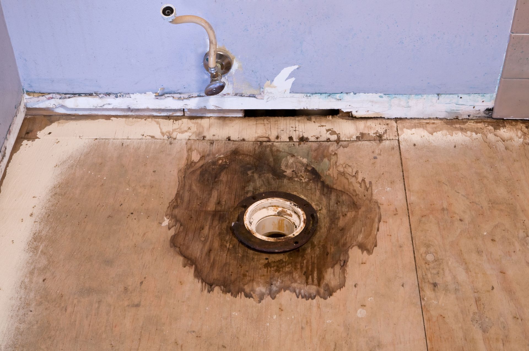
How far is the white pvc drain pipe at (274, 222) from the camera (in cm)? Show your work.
Edge pixels: (243, 219), (306, 219)
True size: about 15.8 cm
Apparent size = 306 - 243 = 63 px
Focal length: about 470 px
Distance from the camera = focal length * true size / apparent size = 470 * 15.8 / 63 = 117.9 cm
